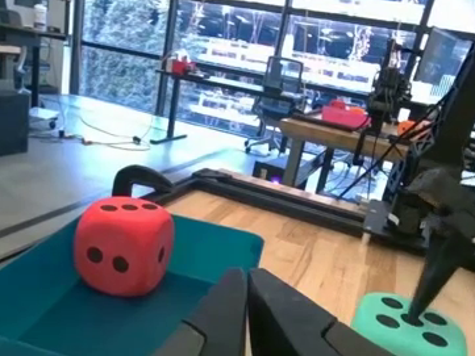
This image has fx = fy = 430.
If the red die at (124,227) slid into the turquoise die at (425,342), which way would the turquoise die at (425,342) get knocked from the camera's view, left or right?
[A] right [B] left
=> A
Does moving the red die at (124,227) a short way to the left in the image take it farther from the turquoise die at (425,342)?
[A] no [B] yes
=> B
